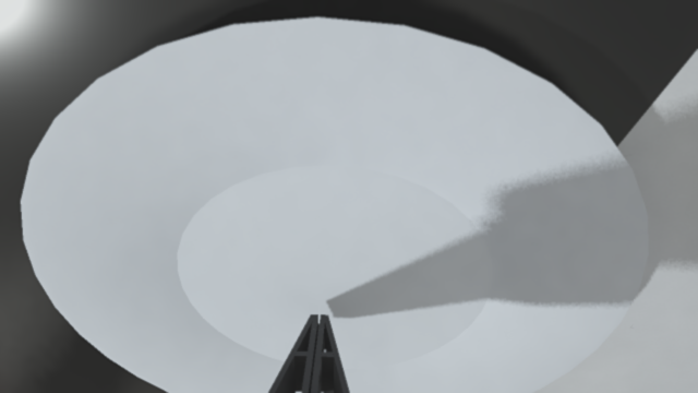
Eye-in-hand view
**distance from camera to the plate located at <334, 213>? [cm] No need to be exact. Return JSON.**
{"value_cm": 13}

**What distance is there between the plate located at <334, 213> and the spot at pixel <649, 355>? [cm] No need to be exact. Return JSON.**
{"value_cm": 17}

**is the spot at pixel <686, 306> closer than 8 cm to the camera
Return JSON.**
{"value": false}

